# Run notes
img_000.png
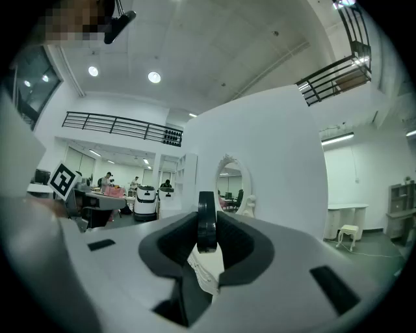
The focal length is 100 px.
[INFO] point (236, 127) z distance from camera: 4 ft
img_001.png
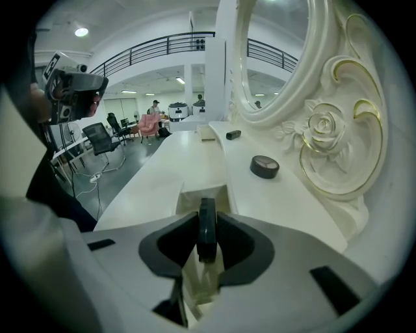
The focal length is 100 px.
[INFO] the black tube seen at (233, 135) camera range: 1 ft
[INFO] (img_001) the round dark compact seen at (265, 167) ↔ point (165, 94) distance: 17 ft
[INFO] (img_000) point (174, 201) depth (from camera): 8 ft
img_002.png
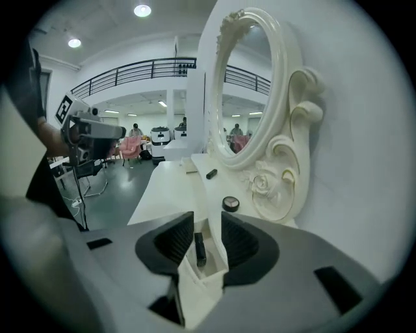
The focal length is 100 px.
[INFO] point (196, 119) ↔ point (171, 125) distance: 7 ft
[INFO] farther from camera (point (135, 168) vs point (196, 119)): point (135, 168)
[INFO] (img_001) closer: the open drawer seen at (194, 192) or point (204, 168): the open drawer seen at (194, 192)
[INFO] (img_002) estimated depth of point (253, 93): 8 ft
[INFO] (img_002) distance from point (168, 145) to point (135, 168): 6 ft
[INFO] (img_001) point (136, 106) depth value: 12 ft
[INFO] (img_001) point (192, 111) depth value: 9 ft
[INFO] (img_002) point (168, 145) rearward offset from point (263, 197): 5 ft
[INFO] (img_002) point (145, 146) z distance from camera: 11 ft
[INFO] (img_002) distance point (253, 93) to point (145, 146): 13 ft
